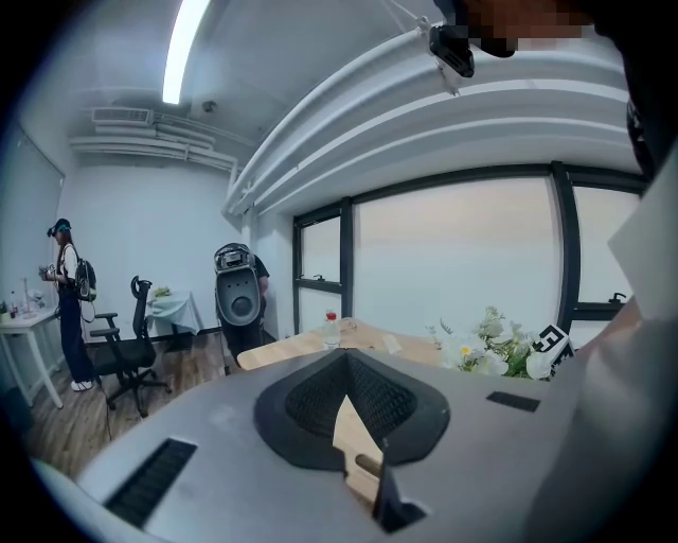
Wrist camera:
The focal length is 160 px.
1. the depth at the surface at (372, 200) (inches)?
I'd say 53 in.
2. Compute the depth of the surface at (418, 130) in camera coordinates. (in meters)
Close to 0.73 m.
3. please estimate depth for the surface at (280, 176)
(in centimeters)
Maybe 131 cm.
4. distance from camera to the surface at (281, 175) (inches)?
51 in or so.
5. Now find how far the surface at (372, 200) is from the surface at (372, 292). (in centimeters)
Estimated: 81 cm.
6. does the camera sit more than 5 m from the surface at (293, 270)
No
